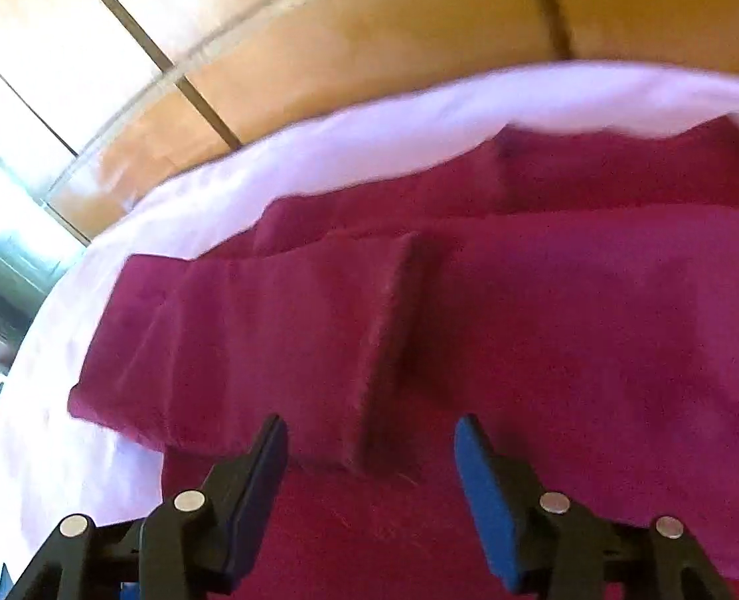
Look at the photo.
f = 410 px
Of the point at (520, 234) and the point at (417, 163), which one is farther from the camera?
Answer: The point at (417, 163)
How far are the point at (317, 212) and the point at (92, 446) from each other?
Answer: 26.8 centimetres
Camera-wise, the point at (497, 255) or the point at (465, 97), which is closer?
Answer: The point at (497, 255)
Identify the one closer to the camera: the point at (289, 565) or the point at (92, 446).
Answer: The point at (289, 565)
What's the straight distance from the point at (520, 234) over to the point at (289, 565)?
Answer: 15.7 centimetres
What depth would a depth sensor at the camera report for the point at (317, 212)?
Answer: 24.1 centimetres
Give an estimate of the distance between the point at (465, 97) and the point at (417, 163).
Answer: 7.6 centimetres
